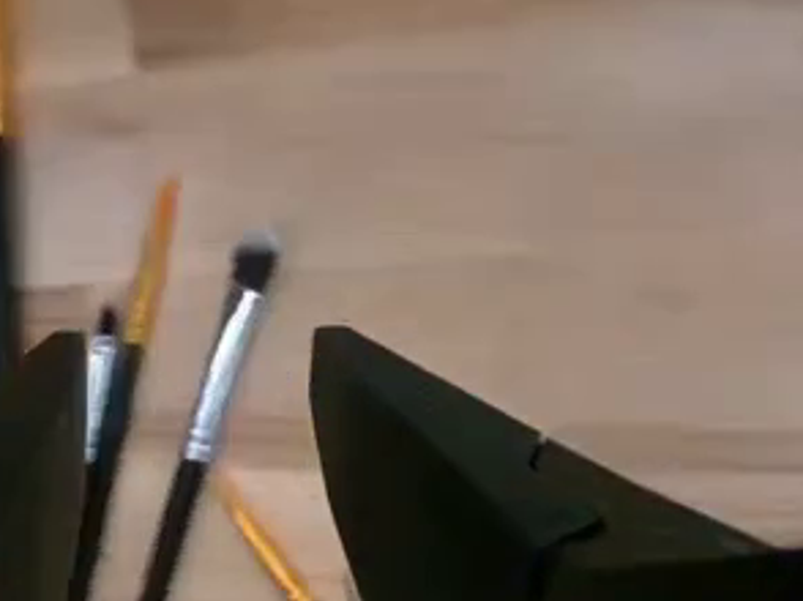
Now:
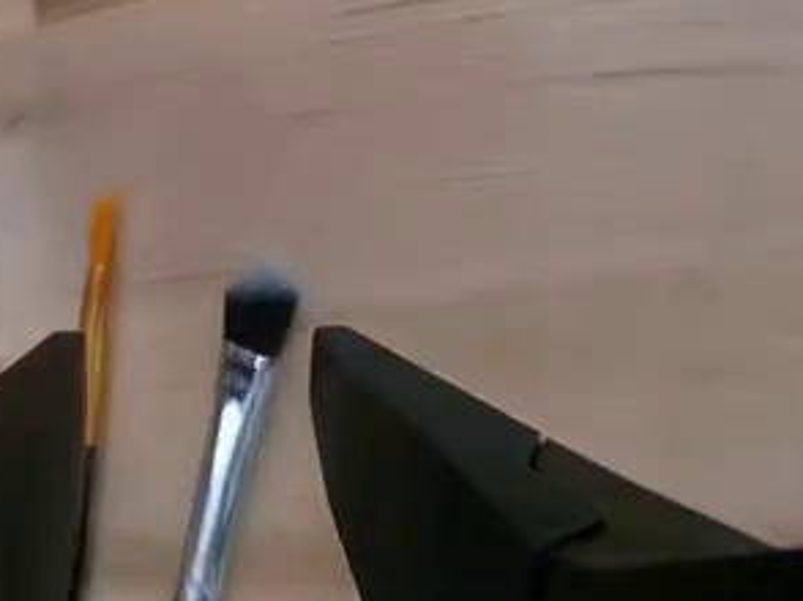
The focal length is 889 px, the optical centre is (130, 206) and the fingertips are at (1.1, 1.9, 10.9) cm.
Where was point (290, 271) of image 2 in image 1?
[276, 239]
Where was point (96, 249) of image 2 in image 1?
[158, 219]
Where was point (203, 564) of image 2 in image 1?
[202, 428]
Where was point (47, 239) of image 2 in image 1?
[126, 209]
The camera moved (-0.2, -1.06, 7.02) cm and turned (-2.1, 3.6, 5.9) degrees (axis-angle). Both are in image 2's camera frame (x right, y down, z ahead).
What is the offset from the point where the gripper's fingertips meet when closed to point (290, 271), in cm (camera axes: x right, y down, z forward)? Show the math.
Same point in image 1: (276, 239)
Lens distortion: small
Without the rotation = (276, 239) rotated by (2.1, -3.6, -5.9) degrees = (220, 194)
Parallax in y = 194 - 271 = -77 px
Pixels from centre = 194 - 206 = -12 px
Depth = (focal length · move down - pixels from centre · move ahead) / parallax = (889 · (-1.06) - (-12) · 7.02) / (-77) = (-942.34 - (-84.24)) / (-77) = -858.1 / (-77) = 11.1 cm
Right of the camera = (x - centre x) · depth / focal length = (290 - 130) · 11.1 / 889 = 2.0 cm
Down from the camera = (y - centre y) · depth / focal length = (271 - 206) · 11.1 / 889 = 0.8 cm
Offset = (right, down, depth) - fingertips = (2.0, 0.8, 11.1) - (1.1, 1.9, 10.9) = (0.9, -1.1, 0.2) cm
Between the fingers? maybe
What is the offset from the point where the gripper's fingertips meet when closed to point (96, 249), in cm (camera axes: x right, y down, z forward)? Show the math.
Same point in image 1: (158, 219)
Lens distortion: small
Without the rotation = (158, 219) rotated by (2.1, -3.6, -5.9) degrees = (102, 186)
Parallax in y = 186 - 249 = -63 px
Pixels from centre = 186 - 206 = -20 px
Depth = (focal length · move down - pixels from centre · move ahead) / parallax = (889 · (-1.06) - (-20) · 7.02) / (-63) = (-942.34 - (-140.4)) / (-63) = -801.94 / (-63) = 12.7 cm
Right of the camera = (x - centre x) · depth / focal length = (96 - 130) · 12.7 / 889 = -0.5 cm
Down from the camera = (y - centre y) · depth / focal length = (249 - 206) · 12.7 / 889 = 0.6 cm
Offset = (right, down, depth) - fingertips = (-0.5, 0.6, 12.7) - (1.1, 1.9, 10.9) = (-1.6, -1.3, 1.8) cm
Between the fingers? no
